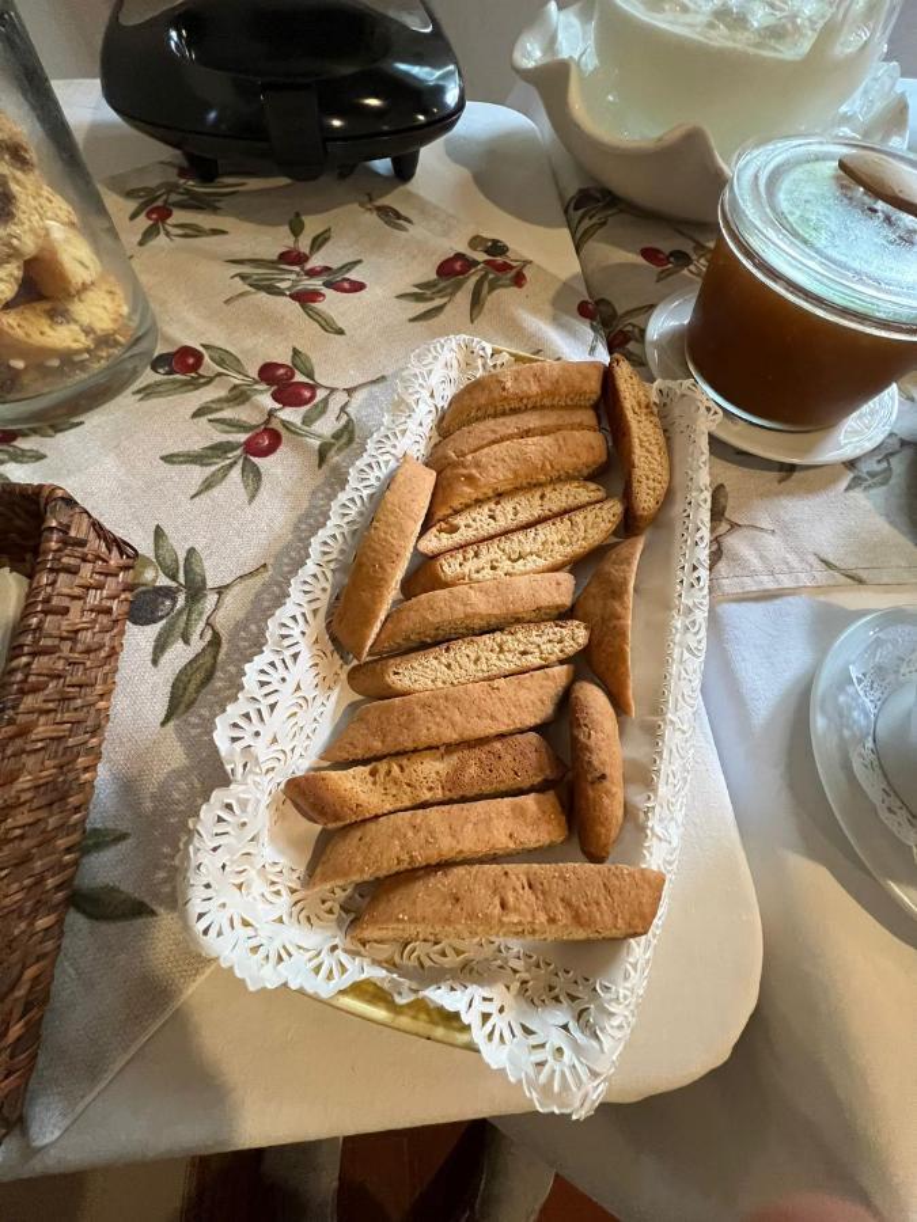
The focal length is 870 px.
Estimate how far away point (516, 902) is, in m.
0.324
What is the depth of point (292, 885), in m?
0.334
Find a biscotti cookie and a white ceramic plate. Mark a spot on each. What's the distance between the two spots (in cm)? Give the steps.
Biscotti cookie: pixel (514, 903), depth ≈ 32.4 cm
White ceramic plate: pixel (757, 435), depth ≈ 51.3 cm
Gap across the image ≈ 26.4 cm
Depth gap = 51.3 - 32.4 = 18.9 cm
Distance = √(gap across the image² + depth gap²) = √(26.4² + 18.9²) = 32.5 cm
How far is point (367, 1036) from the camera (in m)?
0.332
